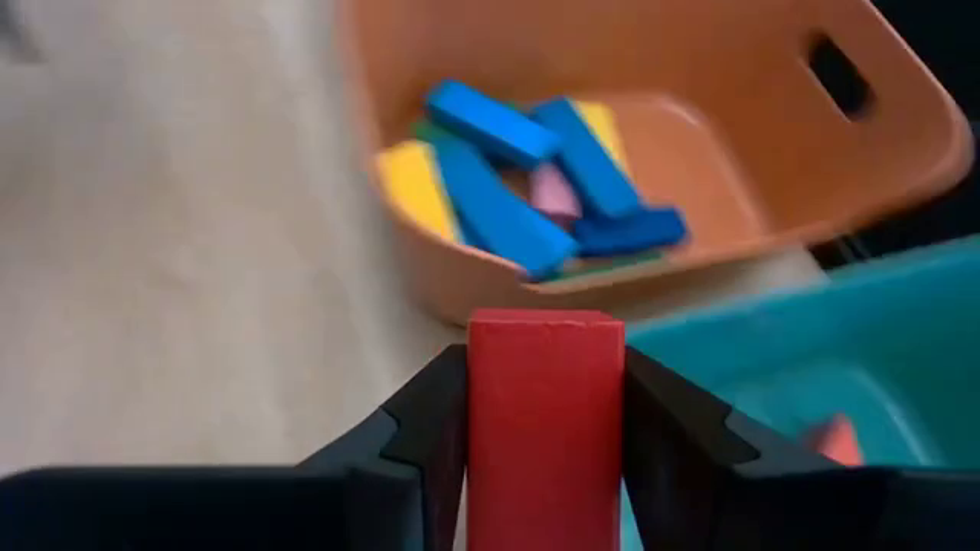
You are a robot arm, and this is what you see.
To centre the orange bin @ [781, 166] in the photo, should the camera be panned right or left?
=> Right.
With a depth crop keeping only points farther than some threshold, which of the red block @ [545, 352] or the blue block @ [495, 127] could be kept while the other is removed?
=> The blue block.
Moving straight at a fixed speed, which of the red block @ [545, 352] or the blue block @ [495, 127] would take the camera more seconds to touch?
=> The blue block.
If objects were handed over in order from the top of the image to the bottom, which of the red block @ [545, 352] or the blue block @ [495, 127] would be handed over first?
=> The blue block.
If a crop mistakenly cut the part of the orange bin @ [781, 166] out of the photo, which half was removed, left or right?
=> Right.
